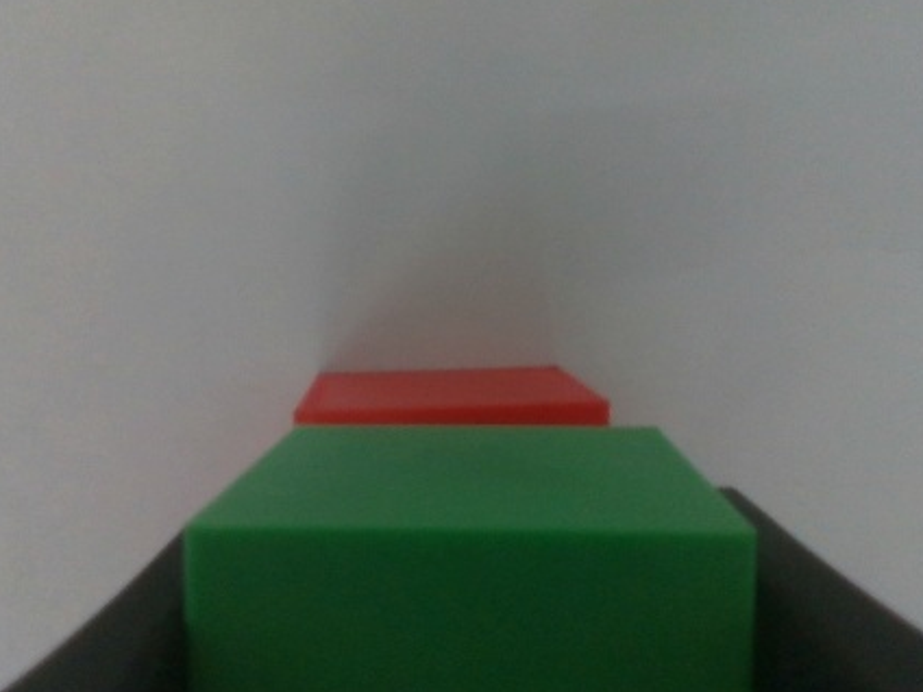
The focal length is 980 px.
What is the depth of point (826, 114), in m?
0.21
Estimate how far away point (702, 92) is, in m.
0.20
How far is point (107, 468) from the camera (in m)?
0.20
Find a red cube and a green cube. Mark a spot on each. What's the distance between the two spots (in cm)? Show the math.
Red cube: pixel (451, 397), depth ≈ 18.3 cm
Green cube: pixel (469, 569), depth ≈ 9.4 cm
Gap across the image ≈ 1.0 cm
Depth gap = 18.3 − 9.4 = 8.9 cm
Straight-line distance = √(gap across the image² + depth gap²) = √(1.0² + 8.9²) = 9.0 cm
